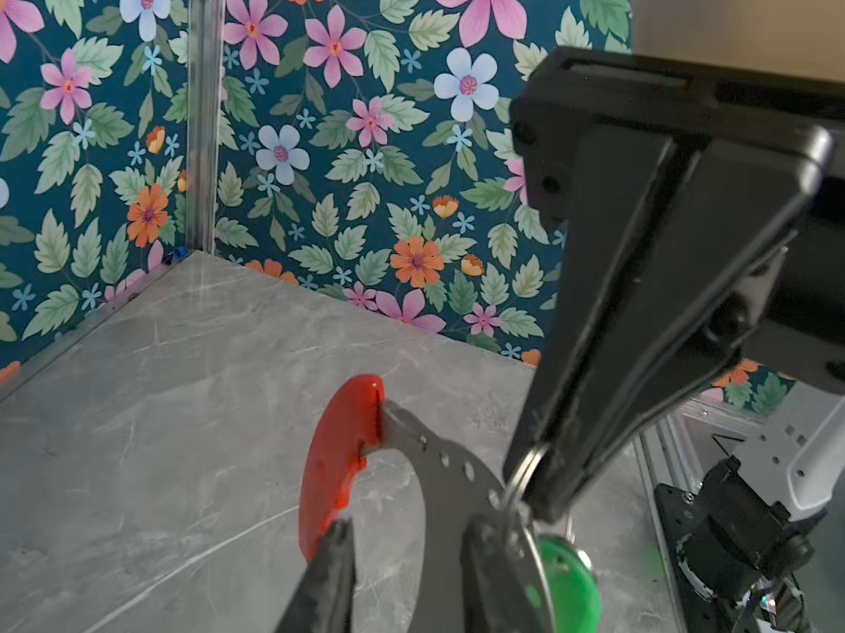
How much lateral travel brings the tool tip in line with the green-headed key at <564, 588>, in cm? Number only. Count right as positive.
3.4

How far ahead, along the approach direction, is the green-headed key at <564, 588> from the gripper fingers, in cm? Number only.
0.5

